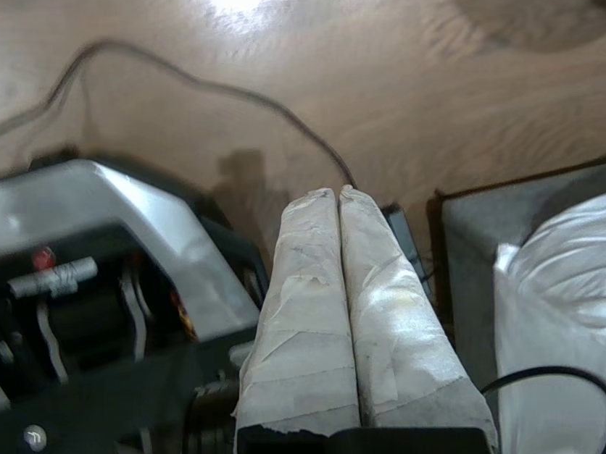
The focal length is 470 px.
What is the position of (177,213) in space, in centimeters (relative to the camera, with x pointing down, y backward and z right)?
(-1.9, -67.2, -18.1)

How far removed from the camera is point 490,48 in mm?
874

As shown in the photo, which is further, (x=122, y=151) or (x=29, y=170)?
(x=122, y=151)

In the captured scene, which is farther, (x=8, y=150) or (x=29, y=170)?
(x=8, y=150)

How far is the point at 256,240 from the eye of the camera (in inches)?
37.38

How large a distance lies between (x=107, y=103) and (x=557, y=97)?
2.845 feet

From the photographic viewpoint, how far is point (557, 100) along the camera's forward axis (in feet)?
3.065

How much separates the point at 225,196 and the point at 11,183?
0.383 meters

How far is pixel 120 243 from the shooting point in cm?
65.7

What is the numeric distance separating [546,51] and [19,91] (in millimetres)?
973

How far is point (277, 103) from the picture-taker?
86.3 centimetres

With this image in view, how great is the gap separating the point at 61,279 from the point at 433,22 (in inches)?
29.77

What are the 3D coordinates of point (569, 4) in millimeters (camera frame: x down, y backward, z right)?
(-411, -860, 493)

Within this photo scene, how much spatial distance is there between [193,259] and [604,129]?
2.889ft

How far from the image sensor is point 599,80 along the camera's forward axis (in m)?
0.931

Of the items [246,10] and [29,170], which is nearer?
[29,170]

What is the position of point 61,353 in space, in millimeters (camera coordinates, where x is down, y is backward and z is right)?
(200, -720, -380)

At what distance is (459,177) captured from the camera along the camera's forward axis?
96.6 cm

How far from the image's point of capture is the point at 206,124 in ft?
2.824

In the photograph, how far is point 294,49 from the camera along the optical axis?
0.831 meters

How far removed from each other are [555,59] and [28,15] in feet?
3.137
